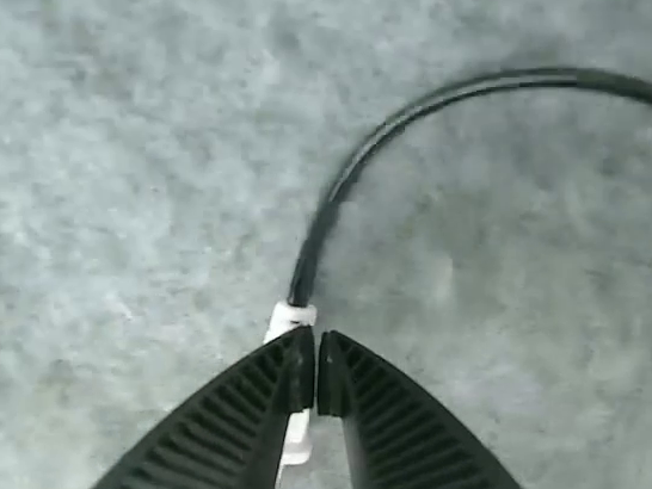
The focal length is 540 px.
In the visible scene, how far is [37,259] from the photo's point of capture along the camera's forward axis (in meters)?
0.129

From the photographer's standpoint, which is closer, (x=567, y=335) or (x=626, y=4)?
(x=626, y=4)

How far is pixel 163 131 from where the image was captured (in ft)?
0.388

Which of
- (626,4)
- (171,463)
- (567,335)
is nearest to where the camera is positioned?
(171,463)

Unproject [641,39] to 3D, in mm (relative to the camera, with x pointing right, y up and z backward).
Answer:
(64, 42, -109)

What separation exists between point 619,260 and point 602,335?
0.019m

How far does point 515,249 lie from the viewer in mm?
124

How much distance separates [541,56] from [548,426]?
0.299ft

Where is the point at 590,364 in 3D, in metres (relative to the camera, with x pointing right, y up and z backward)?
(0.066, -0.030, -0.133)

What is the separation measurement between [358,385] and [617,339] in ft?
0.224

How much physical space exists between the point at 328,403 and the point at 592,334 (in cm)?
6.7

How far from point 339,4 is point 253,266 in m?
0.060

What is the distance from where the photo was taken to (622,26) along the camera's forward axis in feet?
0.357

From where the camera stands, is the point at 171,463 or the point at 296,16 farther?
the point at 296,16

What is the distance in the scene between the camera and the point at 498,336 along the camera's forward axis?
0.431 ft

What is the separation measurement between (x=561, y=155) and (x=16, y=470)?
0.530ft

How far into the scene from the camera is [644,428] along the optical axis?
137 millimetres

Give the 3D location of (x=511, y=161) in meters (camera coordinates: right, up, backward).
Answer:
(0.041, 0.018, -0.118)

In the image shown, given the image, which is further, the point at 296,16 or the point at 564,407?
the point at 564,407

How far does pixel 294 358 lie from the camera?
116 millimetres

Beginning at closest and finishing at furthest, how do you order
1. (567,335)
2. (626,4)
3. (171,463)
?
1. (171,463)
2. (626,4)
3. (567,335)

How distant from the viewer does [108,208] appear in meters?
0.124

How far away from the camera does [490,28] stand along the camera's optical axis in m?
0.110
